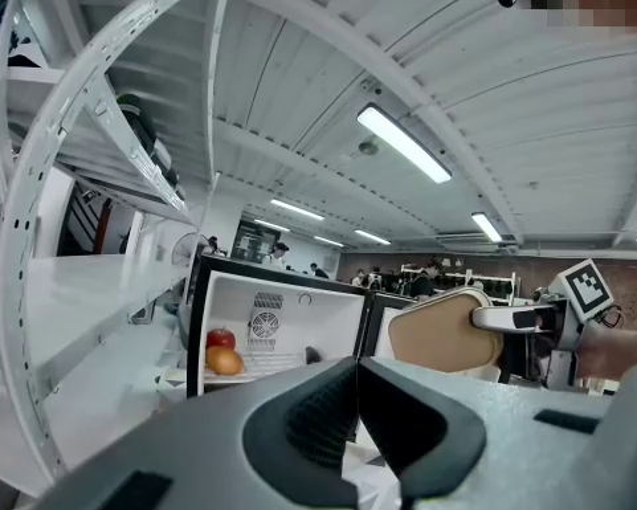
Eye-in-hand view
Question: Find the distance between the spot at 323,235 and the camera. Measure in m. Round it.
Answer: That's 4.96 m.

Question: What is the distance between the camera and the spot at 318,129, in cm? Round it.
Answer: Approximately 221 cm.

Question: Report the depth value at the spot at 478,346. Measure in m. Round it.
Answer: Somewhere near 0.19 m.

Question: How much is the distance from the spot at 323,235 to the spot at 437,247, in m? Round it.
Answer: Estimated: 2.86 m.

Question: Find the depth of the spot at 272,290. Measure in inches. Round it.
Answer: That's 24 in.

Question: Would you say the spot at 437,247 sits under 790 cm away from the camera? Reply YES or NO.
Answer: YES

